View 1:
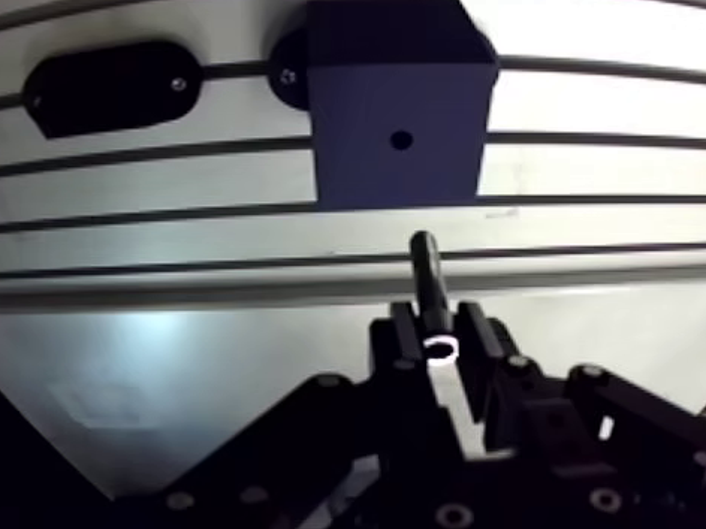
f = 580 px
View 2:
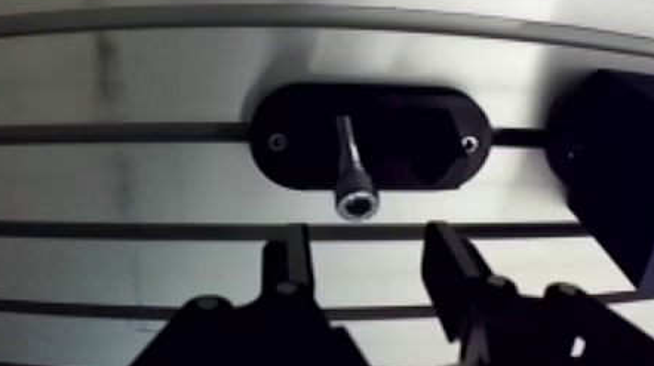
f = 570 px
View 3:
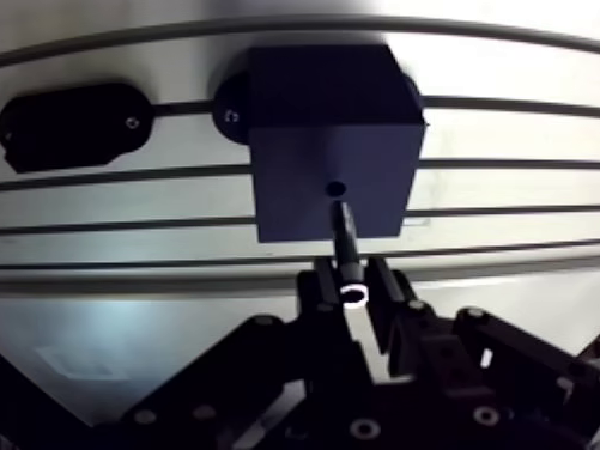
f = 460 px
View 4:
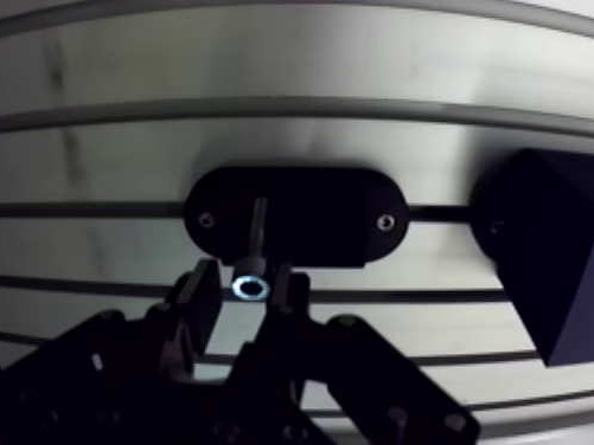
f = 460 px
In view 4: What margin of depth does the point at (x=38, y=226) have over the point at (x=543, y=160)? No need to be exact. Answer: Approximately 5 cm.
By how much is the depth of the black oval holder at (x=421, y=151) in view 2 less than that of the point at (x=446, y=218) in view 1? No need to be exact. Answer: 13 cm.
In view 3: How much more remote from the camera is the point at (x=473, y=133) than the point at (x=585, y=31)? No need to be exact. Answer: Approximately 6 cm.
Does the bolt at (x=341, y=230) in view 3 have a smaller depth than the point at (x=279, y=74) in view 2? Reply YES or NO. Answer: YES.
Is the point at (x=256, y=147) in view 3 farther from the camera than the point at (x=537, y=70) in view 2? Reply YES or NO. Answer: NO.
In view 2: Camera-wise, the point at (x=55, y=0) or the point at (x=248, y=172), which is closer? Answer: The point at (x=55, y=0).
